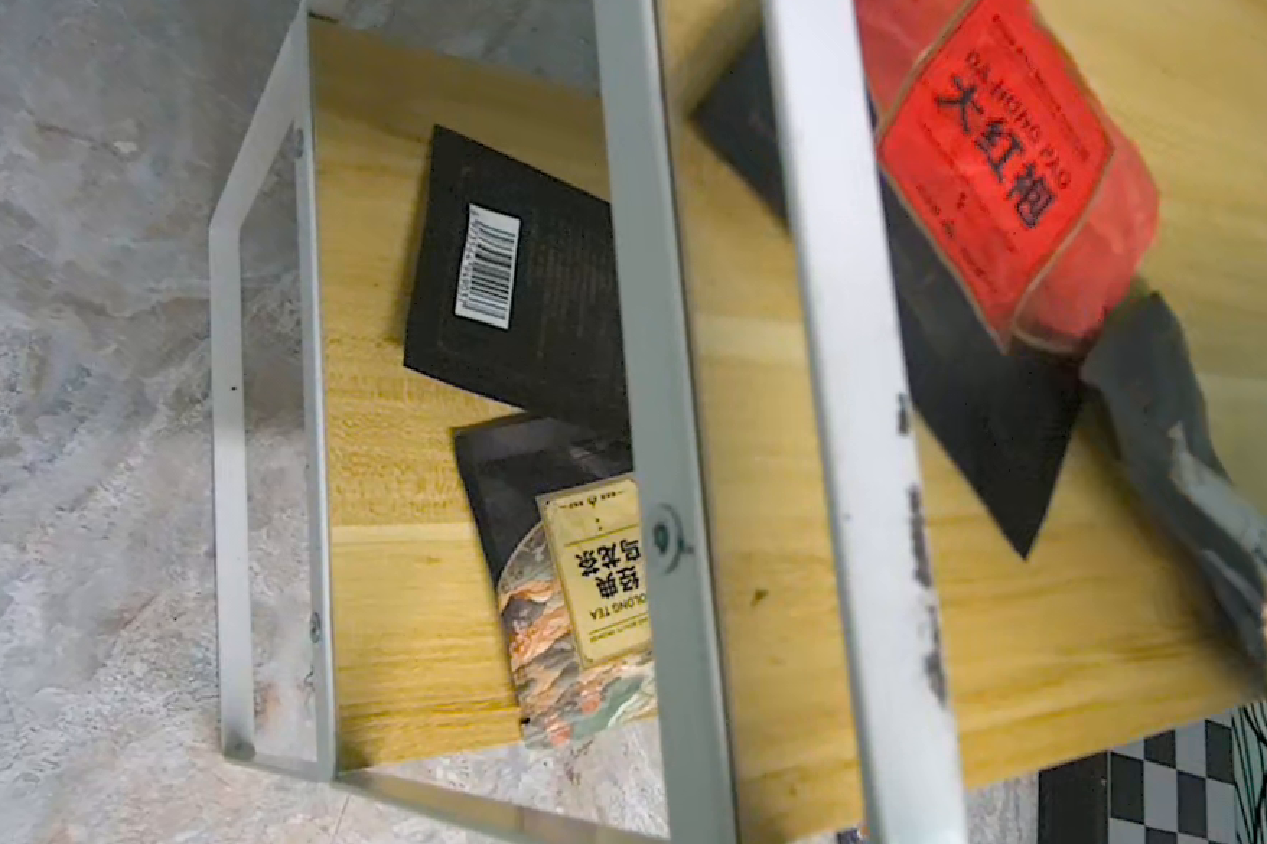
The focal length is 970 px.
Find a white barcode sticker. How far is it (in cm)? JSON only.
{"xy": [488, 230], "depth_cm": 29.6}
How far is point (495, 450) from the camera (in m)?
0.288
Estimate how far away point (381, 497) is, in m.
0.268
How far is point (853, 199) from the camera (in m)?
0.101
